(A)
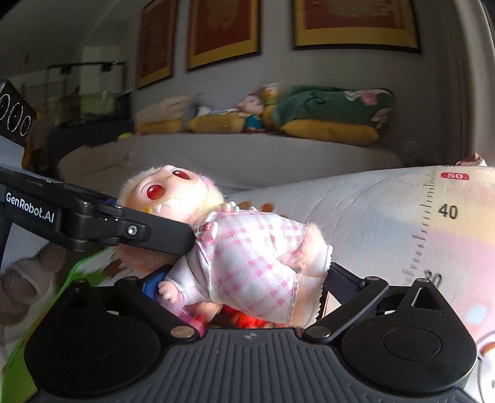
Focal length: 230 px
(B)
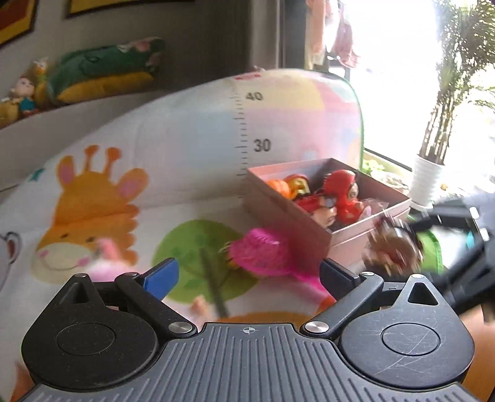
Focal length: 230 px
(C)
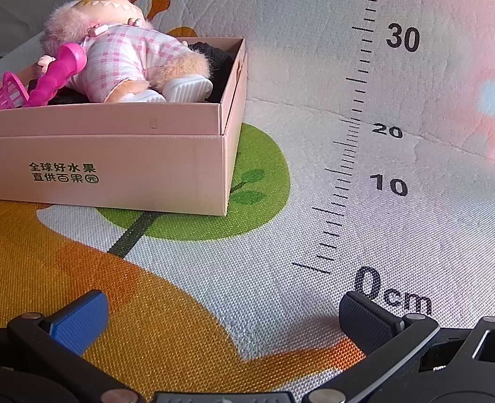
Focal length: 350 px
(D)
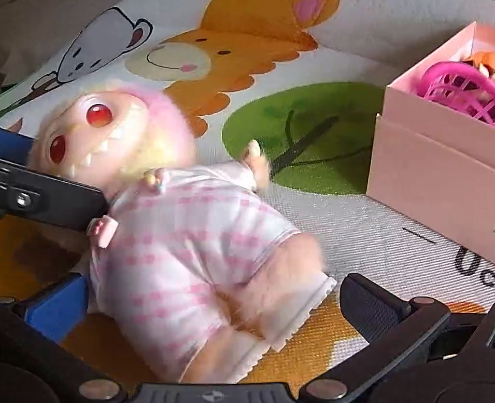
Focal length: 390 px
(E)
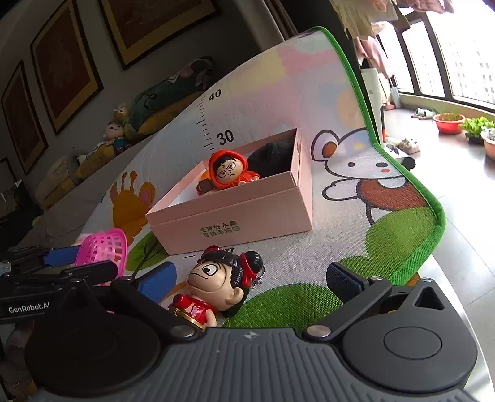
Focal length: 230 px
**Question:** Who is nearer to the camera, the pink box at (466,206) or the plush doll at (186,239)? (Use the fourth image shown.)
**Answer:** The plush doll.

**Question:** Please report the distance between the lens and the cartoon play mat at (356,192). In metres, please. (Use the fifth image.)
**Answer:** Maybe 0.259m.

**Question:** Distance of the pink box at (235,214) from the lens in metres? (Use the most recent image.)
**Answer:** Roughly 0.242m from the viewpoint.

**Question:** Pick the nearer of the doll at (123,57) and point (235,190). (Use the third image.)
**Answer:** I'd say the doll at (123,57).

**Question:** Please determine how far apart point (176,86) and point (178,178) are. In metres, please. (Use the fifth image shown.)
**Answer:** I get 0.705m.

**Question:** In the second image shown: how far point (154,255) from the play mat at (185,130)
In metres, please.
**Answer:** The distance is about 0.210m.

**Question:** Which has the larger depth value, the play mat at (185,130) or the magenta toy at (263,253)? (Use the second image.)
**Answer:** The more distant is the play mat.

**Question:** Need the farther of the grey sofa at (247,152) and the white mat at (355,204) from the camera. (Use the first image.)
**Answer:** The grey sofa sits farther back.

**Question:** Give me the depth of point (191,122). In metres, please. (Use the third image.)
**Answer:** Somewhere near 0.173m.

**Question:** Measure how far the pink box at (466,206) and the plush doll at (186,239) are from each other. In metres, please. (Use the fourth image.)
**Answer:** Approximately 0.134m.

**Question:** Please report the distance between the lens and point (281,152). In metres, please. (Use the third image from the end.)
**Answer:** Approximately 0.273m.

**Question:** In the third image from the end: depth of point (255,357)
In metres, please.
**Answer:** About 0.135m.

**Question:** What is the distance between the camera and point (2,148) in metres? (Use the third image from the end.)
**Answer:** Approximately 0.182m.

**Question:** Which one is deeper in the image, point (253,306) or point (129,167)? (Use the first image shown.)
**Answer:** I'd go with point (129,167).

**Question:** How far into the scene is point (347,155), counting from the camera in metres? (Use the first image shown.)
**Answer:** About 0.862m.

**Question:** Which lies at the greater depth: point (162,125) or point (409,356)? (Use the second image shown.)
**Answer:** Point (162,125), I'd say.

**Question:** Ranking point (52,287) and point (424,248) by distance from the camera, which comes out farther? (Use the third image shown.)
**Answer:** The farther one is point (424,248).

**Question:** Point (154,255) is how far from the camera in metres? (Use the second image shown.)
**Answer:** 0.282m or so.

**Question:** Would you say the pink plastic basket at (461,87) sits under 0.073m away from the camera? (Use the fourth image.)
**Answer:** no

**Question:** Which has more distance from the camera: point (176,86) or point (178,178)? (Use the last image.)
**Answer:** Point (176,86) sits farther back.

